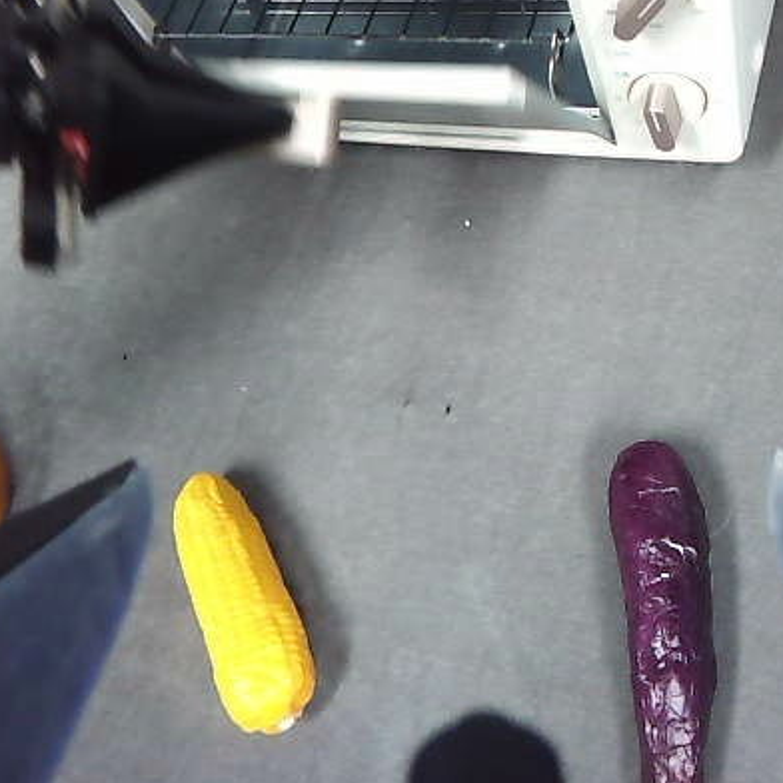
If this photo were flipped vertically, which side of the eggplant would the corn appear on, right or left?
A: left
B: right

A

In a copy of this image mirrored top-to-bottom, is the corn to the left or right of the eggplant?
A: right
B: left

B

